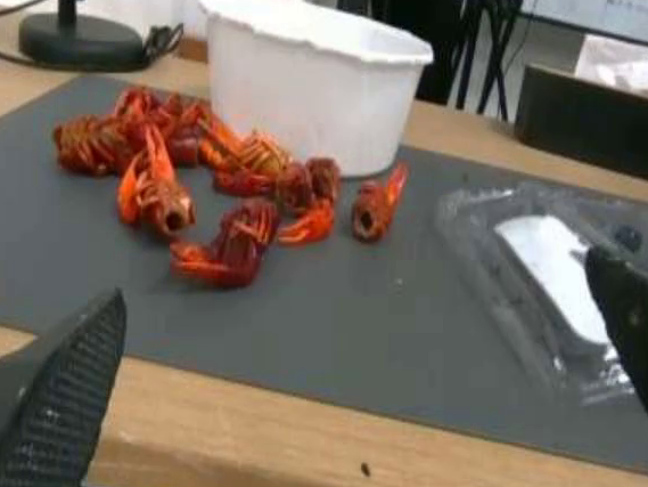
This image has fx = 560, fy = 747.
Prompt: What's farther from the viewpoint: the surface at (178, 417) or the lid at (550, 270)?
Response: lid at (550, 270)

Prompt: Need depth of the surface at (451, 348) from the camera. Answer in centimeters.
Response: 31.9

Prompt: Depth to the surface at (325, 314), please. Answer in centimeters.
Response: 32.2

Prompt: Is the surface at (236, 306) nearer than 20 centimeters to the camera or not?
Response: No

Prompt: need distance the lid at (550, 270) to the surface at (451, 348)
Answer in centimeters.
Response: 9.0

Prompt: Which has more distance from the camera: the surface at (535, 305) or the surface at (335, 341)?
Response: surface at (535, 305)

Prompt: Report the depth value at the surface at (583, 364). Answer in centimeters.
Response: 31.8

